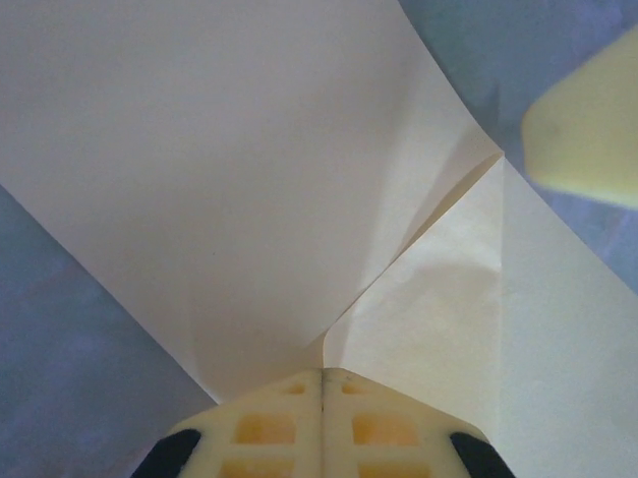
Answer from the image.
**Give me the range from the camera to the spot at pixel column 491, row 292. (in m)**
0.113

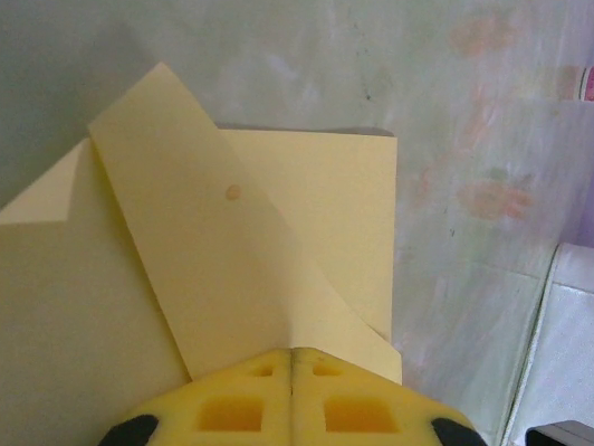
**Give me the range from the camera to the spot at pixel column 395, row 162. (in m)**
0.121

